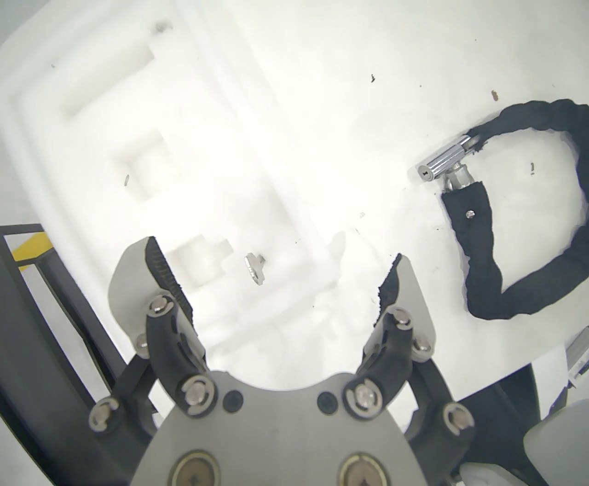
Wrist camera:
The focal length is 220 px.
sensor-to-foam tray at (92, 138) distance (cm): 16.8
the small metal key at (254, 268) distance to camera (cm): 17.7
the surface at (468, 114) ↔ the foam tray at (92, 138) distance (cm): 33.2
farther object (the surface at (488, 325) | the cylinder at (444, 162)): surface at (488, 325)
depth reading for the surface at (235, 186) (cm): 17.0
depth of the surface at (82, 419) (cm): 49.4
